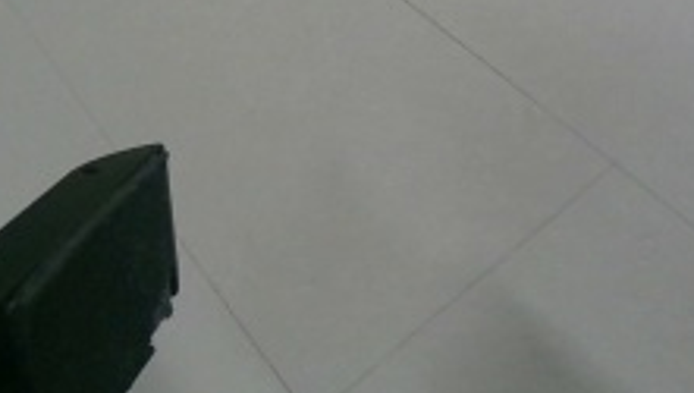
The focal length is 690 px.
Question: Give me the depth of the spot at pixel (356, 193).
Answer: Depth: 17.0 centimeters.

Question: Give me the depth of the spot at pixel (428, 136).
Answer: Depth: 17.6 centimeters.

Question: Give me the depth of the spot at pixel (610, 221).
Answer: Depth: 15.7 centimeters.

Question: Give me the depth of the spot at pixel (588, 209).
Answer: Depth: 16.0 centimeters.

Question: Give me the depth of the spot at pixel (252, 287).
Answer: Depth: 16.2 centimeters.

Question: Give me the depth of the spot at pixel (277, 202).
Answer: Depth: 17.2 centimeters.

